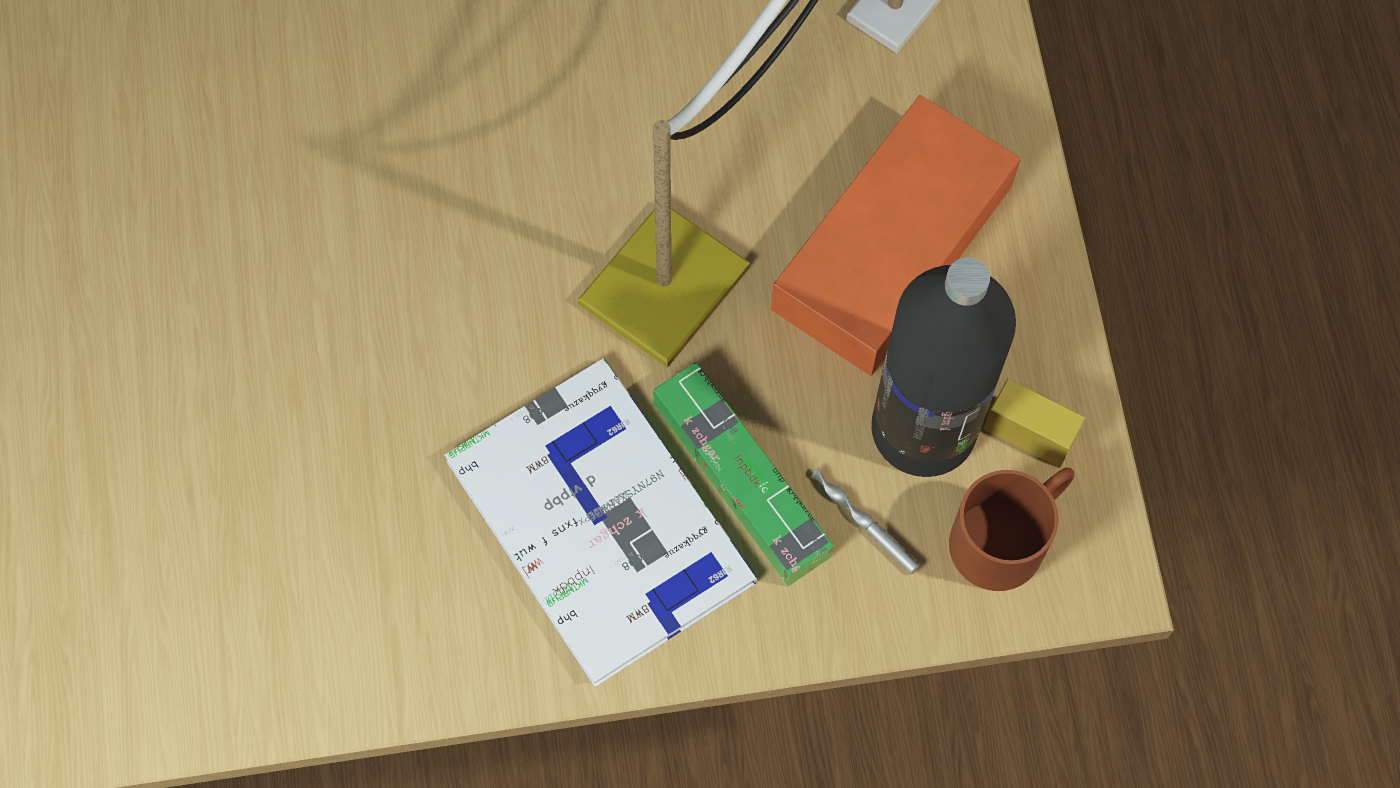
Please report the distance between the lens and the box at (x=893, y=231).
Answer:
I'd estimate 6.2 ft.
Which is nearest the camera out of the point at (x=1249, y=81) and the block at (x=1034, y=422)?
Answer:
The block at (x=1034, y=422) is closest.
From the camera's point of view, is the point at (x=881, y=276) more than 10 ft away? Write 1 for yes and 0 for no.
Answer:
0
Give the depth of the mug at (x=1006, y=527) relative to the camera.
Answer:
Close to 6.1 ft.
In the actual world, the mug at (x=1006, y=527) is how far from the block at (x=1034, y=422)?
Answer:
About 0.3 ft, straight-line.
